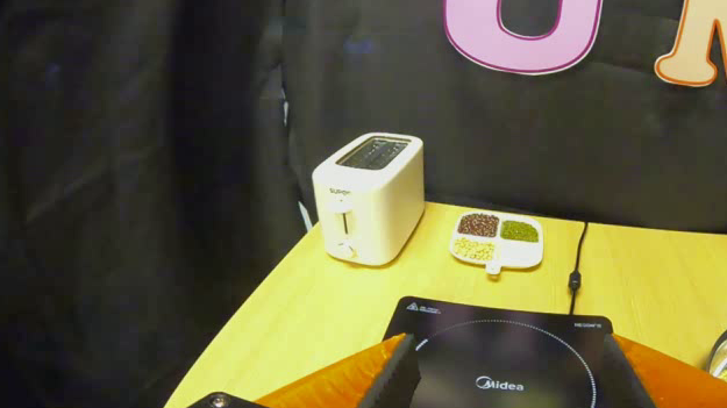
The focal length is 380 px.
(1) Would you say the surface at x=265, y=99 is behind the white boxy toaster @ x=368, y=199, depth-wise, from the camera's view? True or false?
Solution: true
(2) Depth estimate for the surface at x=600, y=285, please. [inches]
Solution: 18.1 inches
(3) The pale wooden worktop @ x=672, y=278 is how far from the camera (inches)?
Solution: 16.9 inches
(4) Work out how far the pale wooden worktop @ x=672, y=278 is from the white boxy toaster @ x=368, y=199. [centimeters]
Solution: 50.2 centimeters
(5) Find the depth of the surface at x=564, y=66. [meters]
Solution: 0.503 meters
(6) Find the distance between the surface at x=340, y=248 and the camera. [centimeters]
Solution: 58.3 centimeters
